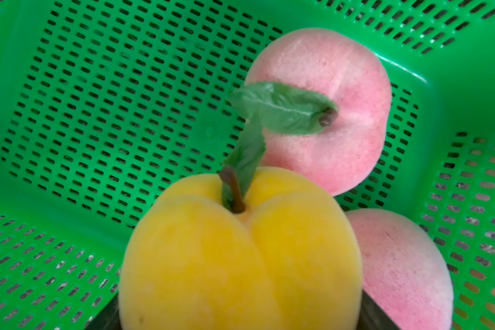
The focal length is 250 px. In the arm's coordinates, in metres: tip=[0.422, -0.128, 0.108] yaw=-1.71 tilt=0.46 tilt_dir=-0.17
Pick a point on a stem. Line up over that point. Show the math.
Stem: at (328, 117)
Where the gripper would land: (238, 227)
Gap right in the picture ≈ 0.037 m
Gap up in the picture ≈ 0.066 m
Picture right, in the arm's axes = (cos(yaw), sin(yaw)) = (cos(-1.71), sin(-1.71)) = (-0.139, -0.990)
Picture up, in the arm's axes = (-sin(yaw), cos(yaw)) = (0.990, -0.139)
Move = gap right × picture right + gap up × picture up = 0.037 × (-0.139, -0.990) + 0.066 × (0.990, -0.139) = (0.060, -0.046) m
New position = tip + move = (0.422, -0.128) + (0.060, -0.046) = (0.482, -0.174) m
Length of the move = √(0.060² + (-0.046)²) = 0.076 m
Already lined up (within 0.02 m)? 0.076 ≥ 0.02, so no
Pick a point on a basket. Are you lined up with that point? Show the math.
Basket: at (70, 48)
Where the gripper would land: (238, 227)
Gap right in the picture ≈ -0.119 m
Gap up in the picture ≈ 0.122 m
Picture right, in the arm's axes = (cos(yaw), sin(yaw)) = (cos(-1.71), sin(-1.71)) = (-0.139, -0.990)
Picture up, in the arm's axes = (-sin(yaw), cos(yaw)) = (0.990, -0.139)
Move = gap right × picture right + gap up × picture up = -0.119 × (-0.139, -0.990) + 0.122 × (0.990, -0.139) = (0.137, 0.101) m
New position = tip + move = (0.422, -0.128) + (0.137, 0.101) = (0.559, -0.027) m
Length of the move = √(0.137² + 0.101²) = 0.170 m
Lined up (within 0.02 m)? 0.170 ≥ 0.02, so no
